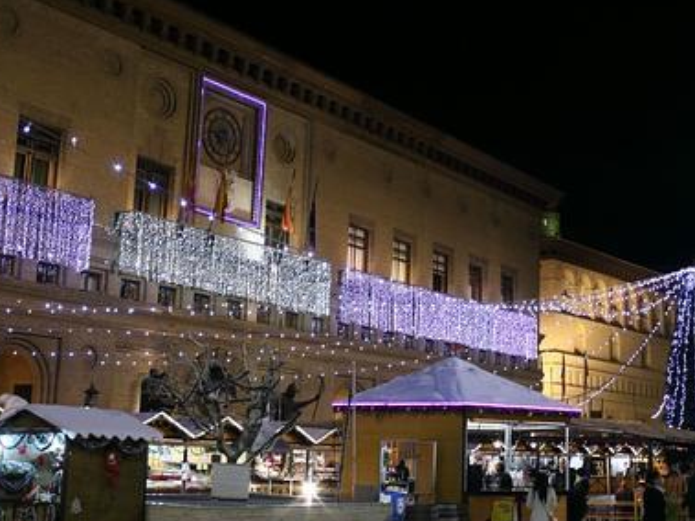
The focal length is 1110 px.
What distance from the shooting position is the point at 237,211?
111 feet

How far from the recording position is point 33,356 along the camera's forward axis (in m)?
27.8

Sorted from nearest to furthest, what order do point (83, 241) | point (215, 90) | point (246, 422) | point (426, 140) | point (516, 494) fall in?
point (246, 422) < point (516, 494) < point (83, 241) < point (215, 90) < point (426, 140)

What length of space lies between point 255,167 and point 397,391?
1585 cm

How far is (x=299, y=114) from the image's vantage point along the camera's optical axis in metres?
36.5

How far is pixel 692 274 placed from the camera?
31.9 metres

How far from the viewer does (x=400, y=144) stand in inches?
1615

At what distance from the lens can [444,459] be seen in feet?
64.0

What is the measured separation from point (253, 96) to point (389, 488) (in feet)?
61.1

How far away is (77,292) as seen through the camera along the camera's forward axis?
28.6 meters

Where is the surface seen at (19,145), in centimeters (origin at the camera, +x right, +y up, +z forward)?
(-822, 287, 2817)

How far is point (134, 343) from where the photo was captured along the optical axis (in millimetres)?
30026

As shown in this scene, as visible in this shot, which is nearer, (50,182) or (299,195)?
(50,182)

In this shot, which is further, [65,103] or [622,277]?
[622,277]

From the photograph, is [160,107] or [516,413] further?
[160,107]

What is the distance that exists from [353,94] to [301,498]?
22.0 metres

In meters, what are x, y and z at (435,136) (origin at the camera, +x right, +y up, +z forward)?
(3.37, 4.74, 42.35)

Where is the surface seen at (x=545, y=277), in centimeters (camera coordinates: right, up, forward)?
(959, -84, 5323)

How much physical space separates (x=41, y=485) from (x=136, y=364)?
1670 centimetres

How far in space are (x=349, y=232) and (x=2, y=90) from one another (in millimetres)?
14129

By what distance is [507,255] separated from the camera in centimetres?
4739

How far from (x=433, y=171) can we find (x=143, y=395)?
16.8m

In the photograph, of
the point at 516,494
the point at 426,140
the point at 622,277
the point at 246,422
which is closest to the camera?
the point at 246,422
